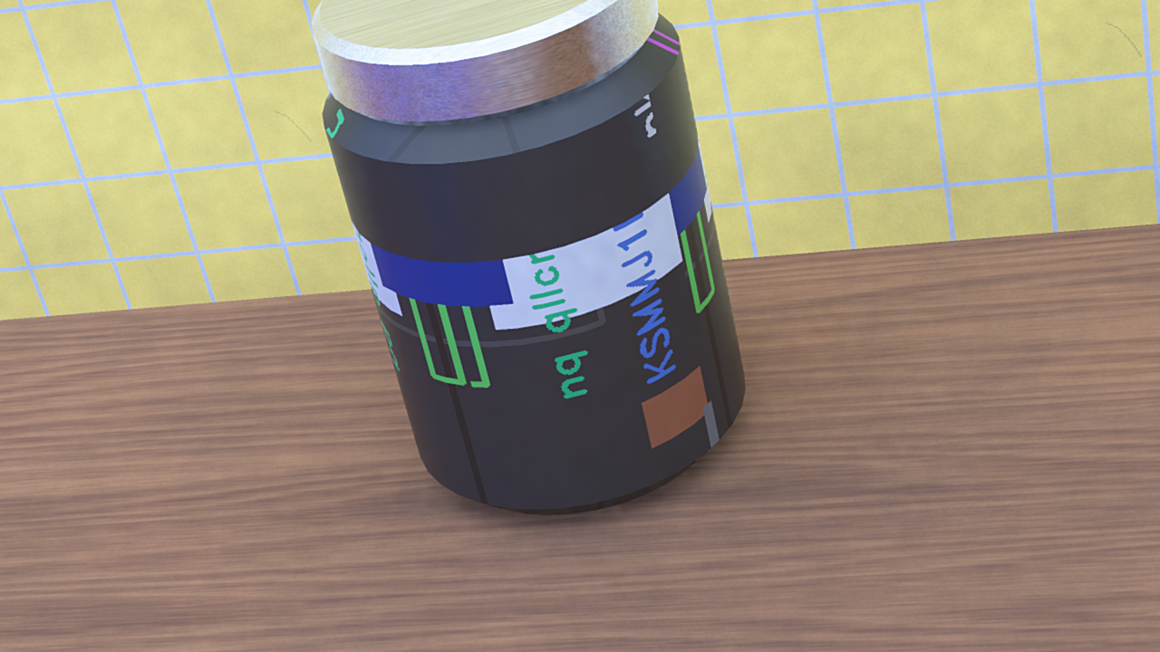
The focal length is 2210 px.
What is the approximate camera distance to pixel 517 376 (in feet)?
1.338

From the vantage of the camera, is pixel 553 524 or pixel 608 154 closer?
pixel 608 154

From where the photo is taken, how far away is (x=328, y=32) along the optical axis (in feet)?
1.295

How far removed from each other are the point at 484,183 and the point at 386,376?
0.112m

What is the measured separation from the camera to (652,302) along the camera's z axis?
40.8cm

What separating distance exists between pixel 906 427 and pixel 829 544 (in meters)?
0.038

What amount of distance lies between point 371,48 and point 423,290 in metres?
0.047

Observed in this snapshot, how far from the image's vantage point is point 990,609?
1.253 feet

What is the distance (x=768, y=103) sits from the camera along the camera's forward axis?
2.068 feet

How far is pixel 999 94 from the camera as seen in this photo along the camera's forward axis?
616 mm

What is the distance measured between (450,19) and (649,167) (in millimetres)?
44

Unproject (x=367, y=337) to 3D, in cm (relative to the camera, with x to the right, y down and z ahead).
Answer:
(-4.9, 0.3, 50.6)

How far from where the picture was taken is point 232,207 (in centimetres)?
68.2

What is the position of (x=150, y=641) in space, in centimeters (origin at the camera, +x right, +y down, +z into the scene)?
(-8.2, 6.1, 42.3)

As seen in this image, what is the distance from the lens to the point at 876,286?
48.0 centimetres

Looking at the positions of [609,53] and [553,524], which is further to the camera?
[553,524]

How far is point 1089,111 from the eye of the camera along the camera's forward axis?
0.614 metres

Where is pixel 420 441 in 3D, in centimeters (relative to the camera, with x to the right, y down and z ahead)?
(-3.2, 2.3, 43.8)

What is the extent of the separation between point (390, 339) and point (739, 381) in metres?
0.070

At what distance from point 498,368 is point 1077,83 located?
0.868 feet
